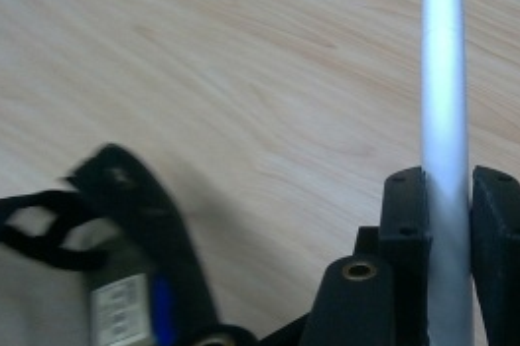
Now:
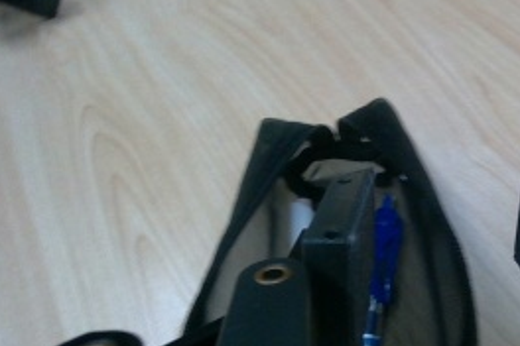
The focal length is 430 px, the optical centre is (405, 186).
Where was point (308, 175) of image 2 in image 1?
[76, 245]
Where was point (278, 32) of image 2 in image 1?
[25, 96]
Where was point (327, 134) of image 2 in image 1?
[65, 197]
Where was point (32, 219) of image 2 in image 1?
out of view
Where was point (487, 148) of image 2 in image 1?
[272, 155]
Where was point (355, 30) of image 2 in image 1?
[115, 72]
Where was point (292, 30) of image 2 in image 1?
[41, 90]
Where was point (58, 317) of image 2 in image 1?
out of view
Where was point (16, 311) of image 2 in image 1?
out of view
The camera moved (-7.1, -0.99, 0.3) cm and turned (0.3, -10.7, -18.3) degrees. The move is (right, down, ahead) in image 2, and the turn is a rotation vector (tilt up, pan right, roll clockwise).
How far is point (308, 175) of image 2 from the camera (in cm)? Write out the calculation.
Same point in image 1: (76, 245)
Lens distortion: small
Corrected for the turn = (76, 245) rotated by (-0.3, 10.7, 18.3) degrees = (186, 158)
Shift in x = 186 - 308 = -122 px
Pixels from centre = 186 - 405 = -219 px
Depth = (focal length * move right - pixels from centre * move ahead) / shift = (430 * (-7.1) - (-219) * 0.3) / (-122) = (-3053 - (-65.7)) / (-122) = -2987.3 / (-122) = 24.5 cm
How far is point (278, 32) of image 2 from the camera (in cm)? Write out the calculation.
Same point in image 1: (25, 96)
Lens distortion: small
Corrected for the turn = (25, 96) rotated by (-0.3, 10.7, 18.3) degrees = (187, 20)
Shift in x = 187 - 278 = -91 px
Pixels from centre = 187 - 405 = -218 px
Depth = (focal length * move right - pixels from centre * move ahead) / shift = (430 * (-7.1) - (-218) * 0.3) / (-91) = (-3053 - (-65.4)) / (-91) = -2987.6 / (-91) = 32.8 cm
